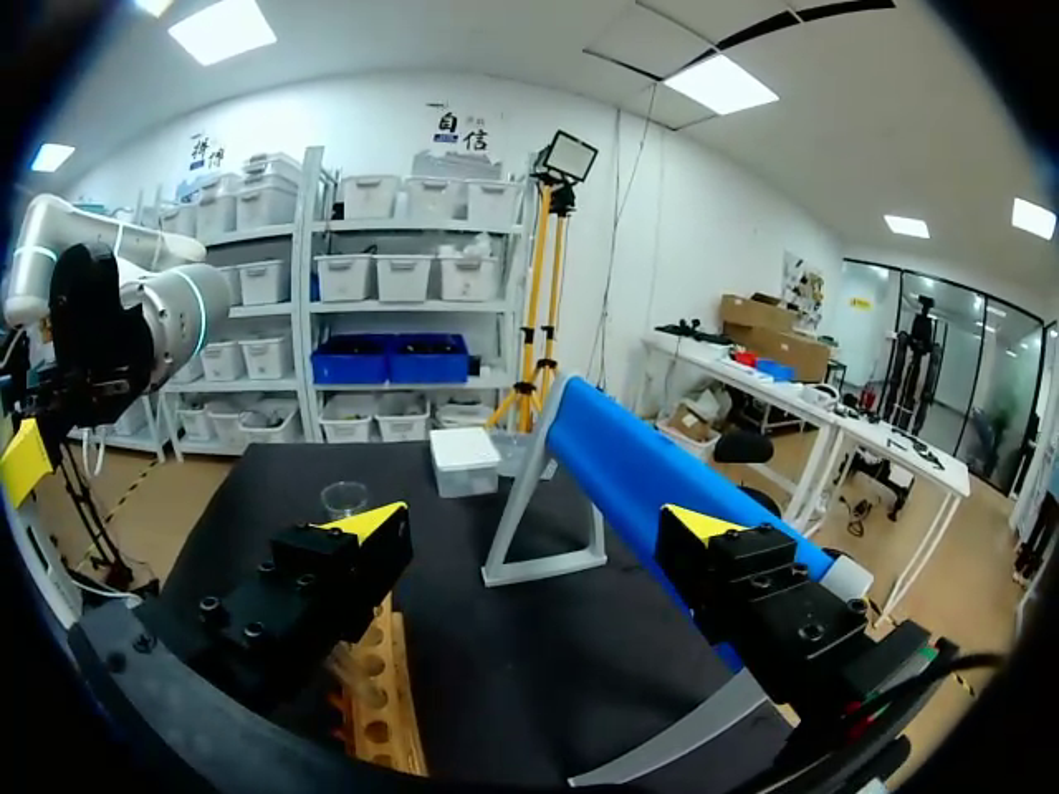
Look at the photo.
What gripper opening do I need for the white box at (465,455)? Measure in meters. A rough figure will do.
Answer:
I'd put it at 0.11 meters.
So how far away from us is the white box at (465,455) in this picture? Measure in meters. A rough figure will do.
Answer:
0.56 meters.
